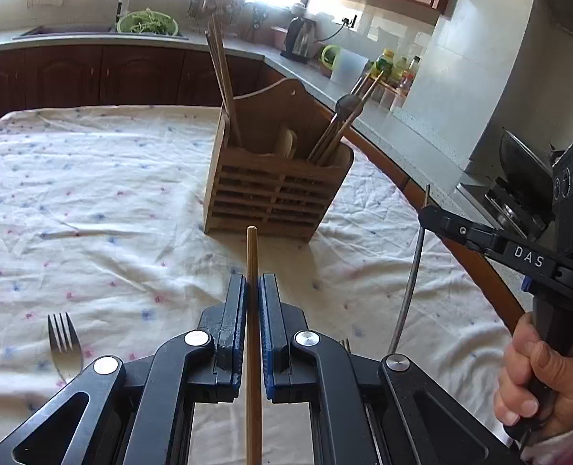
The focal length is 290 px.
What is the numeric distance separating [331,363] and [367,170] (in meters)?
0.606

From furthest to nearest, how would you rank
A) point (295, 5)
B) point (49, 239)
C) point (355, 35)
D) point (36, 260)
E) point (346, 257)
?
1. point (295, 5)
2. point (355, 35)
3. point (346, 257)
4. point (49, 239)
5. point (36, 260)

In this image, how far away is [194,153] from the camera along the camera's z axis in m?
0.454

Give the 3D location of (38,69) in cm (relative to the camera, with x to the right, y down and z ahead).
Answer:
(-96.7, -63.5, 71.5)

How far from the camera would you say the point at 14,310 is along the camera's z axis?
173 mm

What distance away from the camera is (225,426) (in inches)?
7.64

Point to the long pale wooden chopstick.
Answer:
(253,323)

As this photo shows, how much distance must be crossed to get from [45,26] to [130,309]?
170.0 cm

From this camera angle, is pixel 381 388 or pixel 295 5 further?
pixel 295 5

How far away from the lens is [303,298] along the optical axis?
322 millimetres

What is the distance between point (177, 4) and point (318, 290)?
5.497ft

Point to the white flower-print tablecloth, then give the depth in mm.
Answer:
[72,205], 285 mm

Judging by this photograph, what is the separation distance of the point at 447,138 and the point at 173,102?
3.661 feet

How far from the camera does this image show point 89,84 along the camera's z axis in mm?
889

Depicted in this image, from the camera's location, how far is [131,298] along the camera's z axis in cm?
24.2

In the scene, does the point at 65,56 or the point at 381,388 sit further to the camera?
the point at 65,56

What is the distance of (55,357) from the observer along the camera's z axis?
16.9 centimetres

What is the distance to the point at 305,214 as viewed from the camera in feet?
1.180

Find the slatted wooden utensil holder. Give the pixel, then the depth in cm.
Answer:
[273, 199], 32.8 cm

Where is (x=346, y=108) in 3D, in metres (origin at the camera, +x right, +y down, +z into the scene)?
(0.074, -0.144, 0.321)
